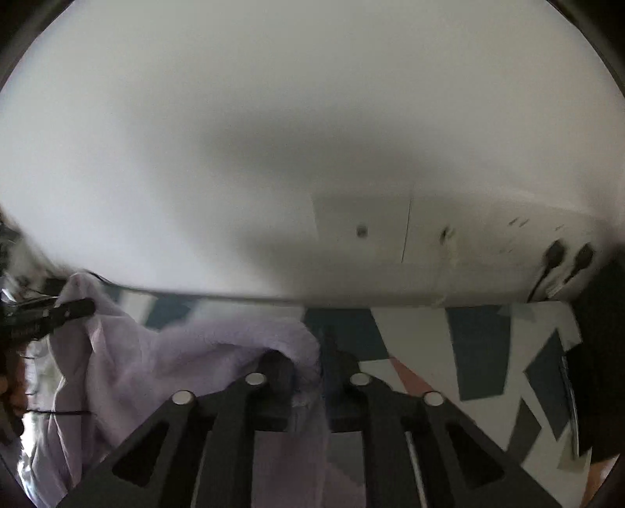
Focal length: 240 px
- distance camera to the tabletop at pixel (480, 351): 20.1 cm.
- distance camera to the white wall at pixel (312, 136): 14.1 cm.
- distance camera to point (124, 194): 18.6 cm.
